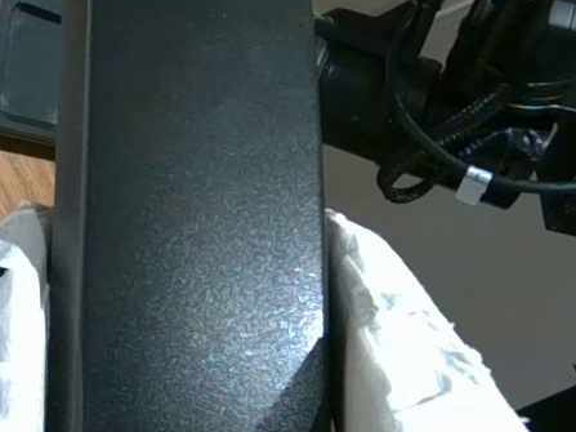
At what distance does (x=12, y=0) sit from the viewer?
0.41 meters

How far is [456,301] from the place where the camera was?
108.9cm

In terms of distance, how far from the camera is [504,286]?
1.06 m

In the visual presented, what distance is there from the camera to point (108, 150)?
101 millimetres

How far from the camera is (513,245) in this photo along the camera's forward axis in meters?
1.07

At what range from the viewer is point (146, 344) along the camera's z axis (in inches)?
3.69

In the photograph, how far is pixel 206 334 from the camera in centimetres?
9.7

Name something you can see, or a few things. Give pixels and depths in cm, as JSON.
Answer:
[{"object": "phone handset", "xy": [187, 191], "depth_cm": 10.2}]

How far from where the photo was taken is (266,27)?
11.4 cm
